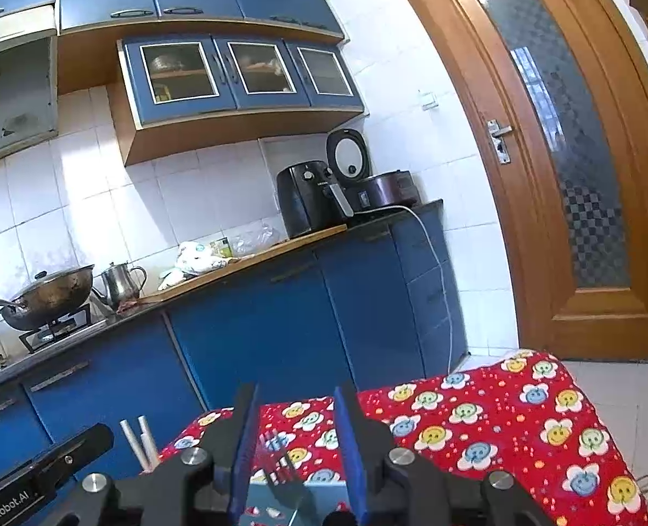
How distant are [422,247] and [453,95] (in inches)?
26.85

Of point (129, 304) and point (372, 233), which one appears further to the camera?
point (372, 233)

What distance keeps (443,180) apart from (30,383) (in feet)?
5.270

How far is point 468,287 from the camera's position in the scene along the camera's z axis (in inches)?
58.20

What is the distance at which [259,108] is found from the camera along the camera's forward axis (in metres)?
1.158

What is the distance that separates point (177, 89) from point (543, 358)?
1.217 meters

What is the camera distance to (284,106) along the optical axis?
4.048 feet

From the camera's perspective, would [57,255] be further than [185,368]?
Yes

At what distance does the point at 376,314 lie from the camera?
1.131 meters

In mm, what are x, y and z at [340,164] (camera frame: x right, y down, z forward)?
(82, -467, 1543)

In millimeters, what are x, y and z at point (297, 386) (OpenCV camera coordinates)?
(-72, 343, 888)

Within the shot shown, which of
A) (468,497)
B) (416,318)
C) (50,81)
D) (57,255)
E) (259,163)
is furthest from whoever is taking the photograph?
(259,163)

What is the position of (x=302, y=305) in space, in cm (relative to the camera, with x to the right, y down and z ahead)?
(-6.1, 11.9, 93.3)

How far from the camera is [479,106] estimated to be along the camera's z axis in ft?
3.795

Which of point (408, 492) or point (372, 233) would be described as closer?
point (408, 492)

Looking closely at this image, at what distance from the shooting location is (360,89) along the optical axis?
154.4cm

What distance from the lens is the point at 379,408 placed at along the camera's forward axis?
392mm

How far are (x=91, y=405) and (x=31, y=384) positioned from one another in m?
0.147

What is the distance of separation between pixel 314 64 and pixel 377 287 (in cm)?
106.3

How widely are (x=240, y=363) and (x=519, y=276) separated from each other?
1.147m

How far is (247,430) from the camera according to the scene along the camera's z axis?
87 mm

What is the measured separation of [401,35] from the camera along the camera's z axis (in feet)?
4.185

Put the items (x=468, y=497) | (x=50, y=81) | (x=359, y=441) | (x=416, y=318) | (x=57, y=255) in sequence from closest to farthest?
1. (x=468, y=497)
2. (x=359, y=441)
3. (x=50, y=81)
4. (x=57, y=255)
5. (x=416, y=318)
